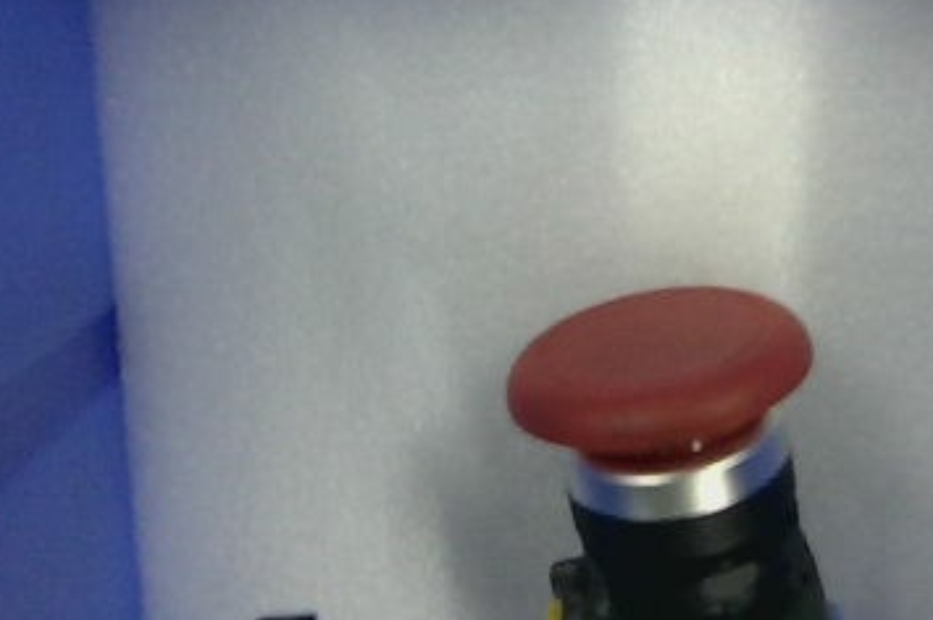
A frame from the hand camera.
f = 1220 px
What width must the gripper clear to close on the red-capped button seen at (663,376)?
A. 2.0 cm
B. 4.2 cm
B

